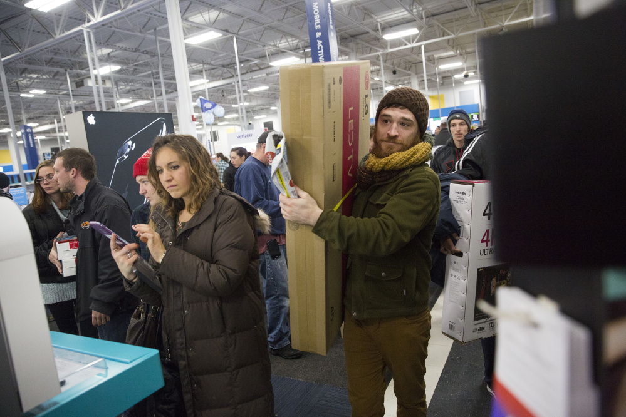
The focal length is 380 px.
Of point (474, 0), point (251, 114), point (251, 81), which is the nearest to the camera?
point (474, 0)

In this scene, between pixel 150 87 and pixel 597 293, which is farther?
pixel 150 87

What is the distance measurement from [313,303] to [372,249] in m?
0.26

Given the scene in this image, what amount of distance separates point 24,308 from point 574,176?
0.81 metres

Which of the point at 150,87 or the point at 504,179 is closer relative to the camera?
the point at 504,179

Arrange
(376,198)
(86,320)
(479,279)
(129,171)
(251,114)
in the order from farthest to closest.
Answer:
(251,114) > (129,171) > (86,320) > (479,279) > (376,198)

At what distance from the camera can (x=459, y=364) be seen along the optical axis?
2.43 metres

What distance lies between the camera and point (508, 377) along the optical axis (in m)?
0.26

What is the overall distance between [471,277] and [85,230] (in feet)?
6.27

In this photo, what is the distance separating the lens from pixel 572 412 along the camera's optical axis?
0.22 m

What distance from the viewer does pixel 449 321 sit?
176 cm

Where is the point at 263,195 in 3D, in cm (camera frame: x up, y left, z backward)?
(10, 37, -285)

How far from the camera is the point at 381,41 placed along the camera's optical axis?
516 inches

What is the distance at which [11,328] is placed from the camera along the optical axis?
2.11 ft

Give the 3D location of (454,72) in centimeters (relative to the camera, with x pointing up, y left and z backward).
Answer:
(665, -694, -1884)

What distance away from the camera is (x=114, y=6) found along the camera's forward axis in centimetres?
854

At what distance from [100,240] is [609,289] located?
2199 millimetres

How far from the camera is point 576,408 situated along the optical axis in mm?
222

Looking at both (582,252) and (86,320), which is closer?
(582,252)

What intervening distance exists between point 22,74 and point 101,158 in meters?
11.8

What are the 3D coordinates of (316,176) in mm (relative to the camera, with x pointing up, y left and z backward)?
(88, -9, -1067)

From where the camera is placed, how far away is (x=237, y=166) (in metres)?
5.18

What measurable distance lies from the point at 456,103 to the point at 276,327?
57.0 feet
